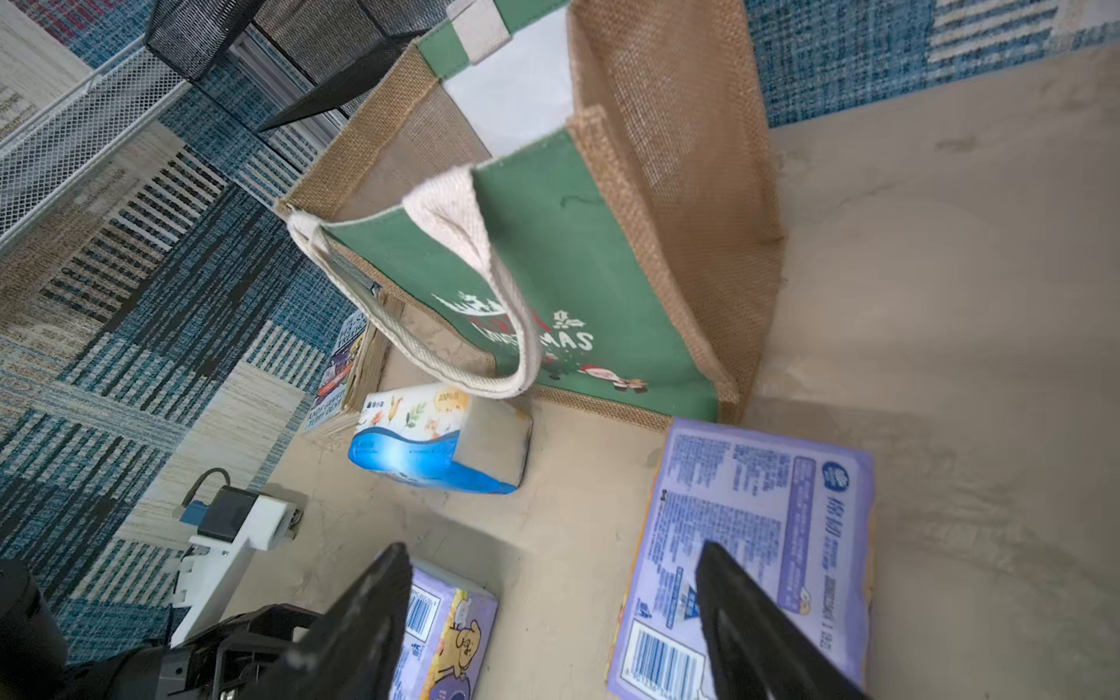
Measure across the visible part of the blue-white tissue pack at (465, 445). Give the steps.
Real size ≈ 15.4 cm
Opposite edges: (360, 414), (524, 463)
Size in the image = √((524 - 360)² + (463 - 414)²) = 171 px
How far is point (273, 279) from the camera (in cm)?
64.5
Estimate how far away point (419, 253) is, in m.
0.189
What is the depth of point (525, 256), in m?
0.180
